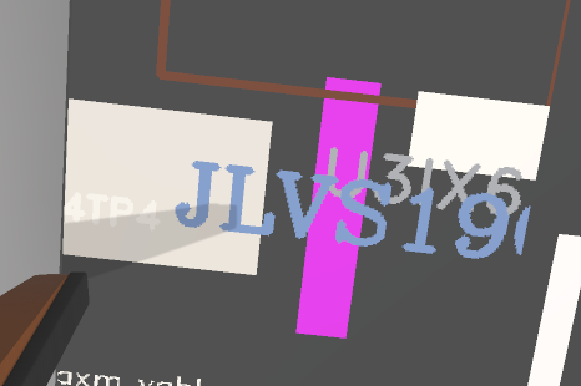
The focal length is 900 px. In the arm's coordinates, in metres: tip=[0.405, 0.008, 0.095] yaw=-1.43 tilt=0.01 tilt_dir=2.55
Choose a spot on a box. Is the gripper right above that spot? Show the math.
Box: at (372, 125)
Spot straight below the gripper: (378, 140)
Error right in the image ≈ -0.002 m
Error up in the image ≈ 0.003 m
Image right, in the arm's axes = (cos(yaw), sin(yaw)) = (cos(-1.43), sin(-1.43)) = (0.140, -0.990)
Image up, in the arm's axes = (-sin(yaw), cos(yaw)) = (0.990, 0.140)
Move = error right × image right + error up × image up = -0.002 × (0.140, -0.990) + 0.003 × (0.990, 0.140) = (0.003, 0.002) m
Goal = tip + move = (0.405, 0.008) + (0.003, 0.002) = (0.408, 0.010) m
Distance to move = √(0.003² + 0.002²) = 0.004 m
Lined up (within 0.02 m)? 0.004 < 0.02, so yes
